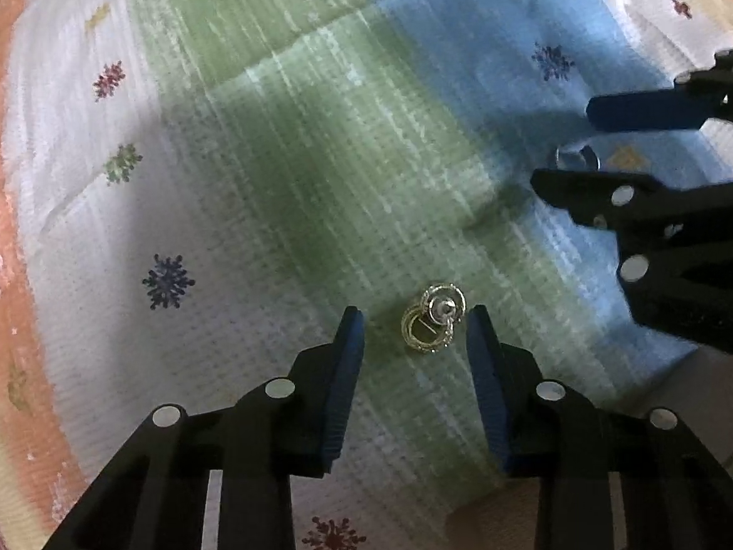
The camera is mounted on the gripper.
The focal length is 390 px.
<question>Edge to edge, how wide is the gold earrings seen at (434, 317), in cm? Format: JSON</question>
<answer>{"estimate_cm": 1.8}</answer>
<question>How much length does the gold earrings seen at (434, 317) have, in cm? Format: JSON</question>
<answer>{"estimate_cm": 2.7}</answer>
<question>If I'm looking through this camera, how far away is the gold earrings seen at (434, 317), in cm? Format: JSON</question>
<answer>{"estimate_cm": 13.3}</answer>
